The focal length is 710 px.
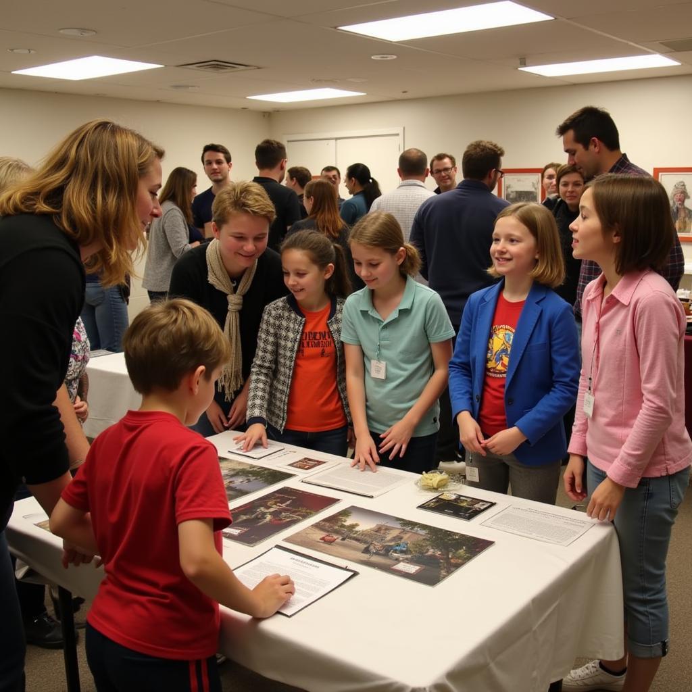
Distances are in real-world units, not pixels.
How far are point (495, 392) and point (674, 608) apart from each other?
122 centimetres

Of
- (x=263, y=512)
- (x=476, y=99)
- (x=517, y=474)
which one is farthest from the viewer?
(x=476, y=99)

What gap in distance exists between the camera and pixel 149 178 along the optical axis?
1431 millimetres

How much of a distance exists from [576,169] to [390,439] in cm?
242

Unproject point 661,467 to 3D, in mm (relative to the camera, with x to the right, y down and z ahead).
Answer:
(739, 286, 1674)

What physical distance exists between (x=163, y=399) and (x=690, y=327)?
335cm

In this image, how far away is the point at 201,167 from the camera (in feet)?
30.9

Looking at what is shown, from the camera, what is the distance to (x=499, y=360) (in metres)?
2.13

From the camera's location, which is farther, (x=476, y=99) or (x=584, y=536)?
(x=476, y=99)

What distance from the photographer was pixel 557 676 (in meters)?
1.48

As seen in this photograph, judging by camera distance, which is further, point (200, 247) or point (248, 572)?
point (200, 247)

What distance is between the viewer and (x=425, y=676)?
1.12 meters

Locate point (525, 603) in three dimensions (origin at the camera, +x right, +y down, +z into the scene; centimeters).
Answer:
(33, 48, 133)

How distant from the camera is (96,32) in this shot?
468cm

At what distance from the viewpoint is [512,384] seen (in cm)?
206

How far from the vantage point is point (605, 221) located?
5.65 feet

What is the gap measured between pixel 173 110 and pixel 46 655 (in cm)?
784

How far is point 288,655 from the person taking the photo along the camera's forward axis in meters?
1.25

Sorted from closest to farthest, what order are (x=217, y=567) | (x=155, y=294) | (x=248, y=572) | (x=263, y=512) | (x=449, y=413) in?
(x=217, y=567)
(x=248, y=572)
(x=263, y=512)
(x=449, y=413)
(x=155, y=294)

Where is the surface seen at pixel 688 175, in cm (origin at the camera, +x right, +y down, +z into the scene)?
(327, -163, 681)

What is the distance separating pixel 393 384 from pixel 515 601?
1004 millimetres

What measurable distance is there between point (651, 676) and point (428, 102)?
7712 millimetres

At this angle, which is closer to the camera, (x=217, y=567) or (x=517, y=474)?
(x=217, y=567)
